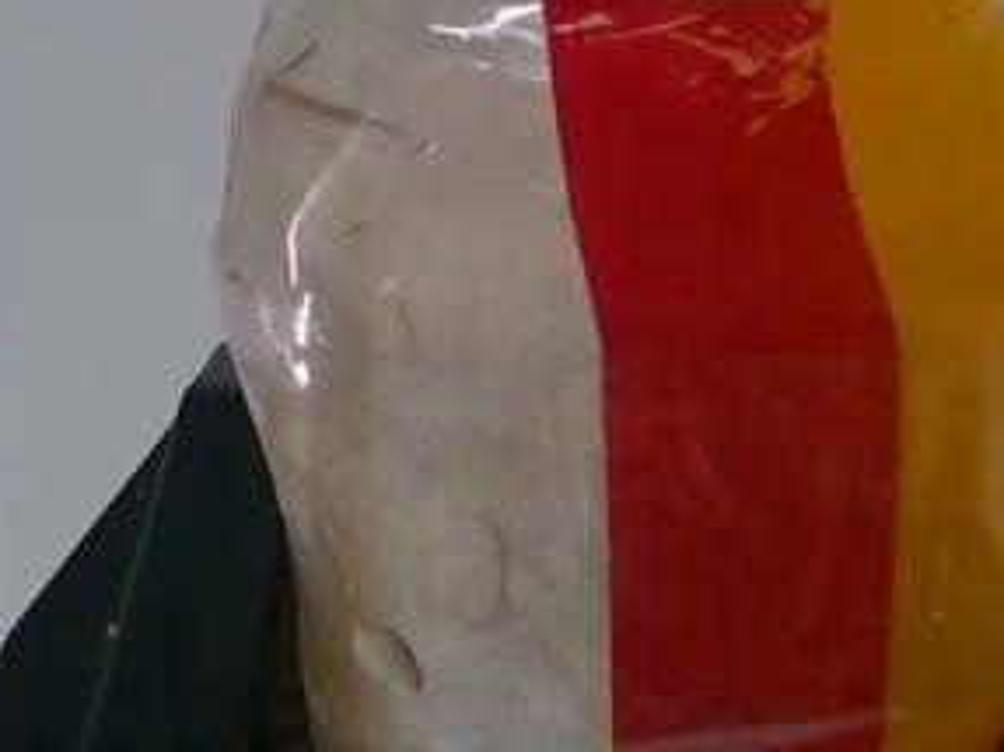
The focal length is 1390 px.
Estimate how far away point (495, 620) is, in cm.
6.4
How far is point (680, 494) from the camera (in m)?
0.061
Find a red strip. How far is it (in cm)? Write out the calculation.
Pixel: (725, 648)
Edges: (609, 526), (892, 509)
Span in the image = sqrt((892 - 609)^2 + (526 - 509)^2) = 284 px
Physical span: about 1.3 cm
Distance from the camera = focal length * physical span / span in the image = 1390 * 1.3 / 284 = 6.4 cm
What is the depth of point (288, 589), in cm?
6.7
